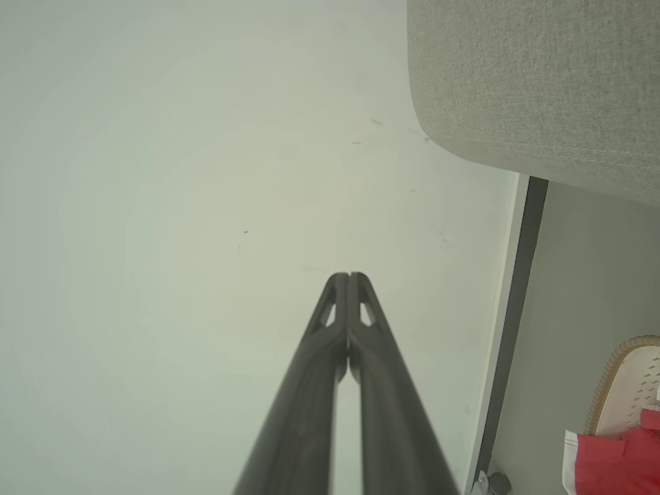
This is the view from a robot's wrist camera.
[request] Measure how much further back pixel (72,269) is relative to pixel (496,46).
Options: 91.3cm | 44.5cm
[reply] 44.5cm
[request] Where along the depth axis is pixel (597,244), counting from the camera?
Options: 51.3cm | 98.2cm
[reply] 51.3cm
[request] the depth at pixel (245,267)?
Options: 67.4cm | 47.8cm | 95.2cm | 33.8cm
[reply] 67.4cm
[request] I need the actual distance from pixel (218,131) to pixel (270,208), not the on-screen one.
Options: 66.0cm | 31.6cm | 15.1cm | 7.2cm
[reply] 15.1cm
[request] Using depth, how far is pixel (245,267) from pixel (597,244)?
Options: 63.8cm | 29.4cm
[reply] 63.8cm
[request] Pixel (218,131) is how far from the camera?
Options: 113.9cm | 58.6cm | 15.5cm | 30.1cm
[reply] 58.6cm
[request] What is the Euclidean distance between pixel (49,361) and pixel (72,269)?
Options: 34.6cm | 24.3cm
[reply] 24.3cm
